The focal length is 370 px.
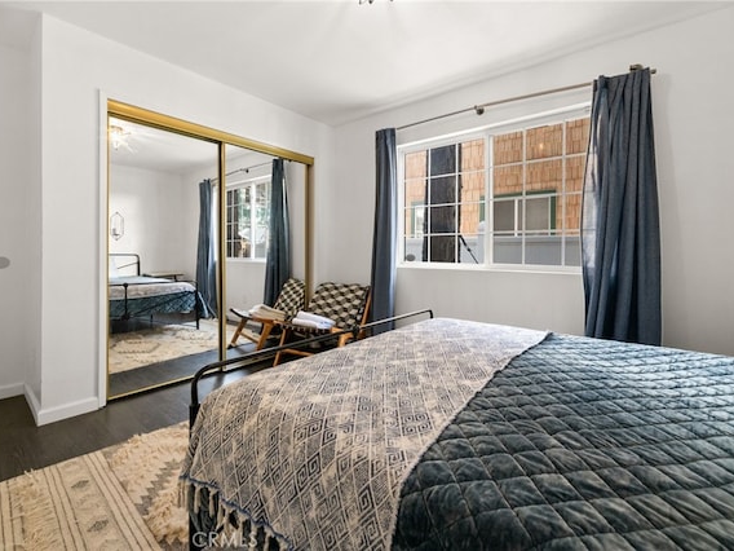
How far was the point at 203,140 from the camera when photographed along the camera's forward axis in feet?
10.5

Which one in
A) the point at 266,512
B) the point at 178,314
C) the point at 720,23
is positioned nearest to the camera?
the point at 266,512

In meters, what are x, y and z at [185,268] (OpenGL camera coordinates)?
(-1.60, 0.06, -3.27)

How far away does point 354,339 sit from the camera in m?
3.62

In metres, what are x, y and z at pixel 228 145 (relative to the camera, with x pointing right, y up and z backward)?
(-1.25, 1.18, -3.35)

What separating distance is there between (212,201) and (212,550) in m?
2.73

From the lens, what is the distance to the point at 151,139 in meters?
2.91

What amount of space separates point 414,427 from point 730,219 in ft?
8.12

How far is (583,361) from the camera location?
1.53m

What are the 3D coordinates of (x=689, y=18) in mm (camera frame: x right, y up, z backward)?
(2006, 1594, -2225)

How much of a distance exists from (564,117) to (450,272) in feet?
4.97

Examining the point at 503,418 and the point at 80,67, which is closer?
the point at 503,418

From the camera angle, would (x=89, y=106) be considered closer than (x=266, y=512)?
No

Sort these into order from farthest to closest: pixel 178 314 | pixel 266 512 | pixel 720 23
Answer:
1. pixel 178 314
2. pixel 720 23
3. pixel 266 512

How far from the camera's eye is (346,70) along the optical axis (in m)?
2.99

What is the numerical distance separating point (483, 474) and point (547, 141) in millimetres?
2895

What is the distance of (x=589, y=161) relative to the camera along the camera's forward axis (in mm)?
2500

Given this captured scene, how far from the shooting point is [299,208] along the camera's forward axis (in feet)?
13.4

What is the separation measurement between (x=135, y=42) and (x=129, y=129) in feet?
1.96

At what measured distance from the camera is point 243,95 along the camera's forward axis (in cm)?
342

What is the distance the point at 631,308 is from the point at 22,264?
4.38 meters

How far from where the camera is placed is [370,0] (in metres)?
2.13

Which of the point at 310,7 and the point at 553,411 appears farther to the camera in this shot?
the point at 310,7
